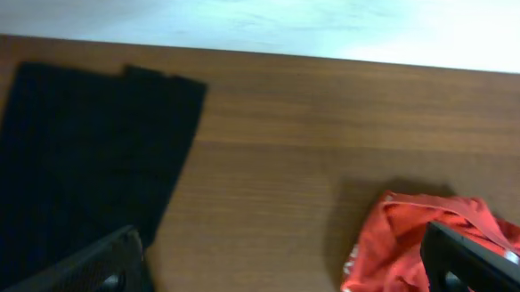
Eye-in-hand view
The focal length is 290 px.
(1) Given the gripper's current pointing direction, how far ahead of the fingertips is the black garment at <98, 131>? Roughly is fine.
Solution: 29 cm.
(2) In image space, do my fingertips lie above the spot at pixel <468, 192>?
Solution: No.
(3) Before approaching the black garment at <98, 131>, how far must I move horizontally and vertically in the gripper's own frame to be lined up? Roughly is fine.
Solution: Left: 26 cm and down: 10 cm.
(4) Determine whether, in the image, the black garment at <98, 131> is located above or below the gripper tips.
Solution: Above.
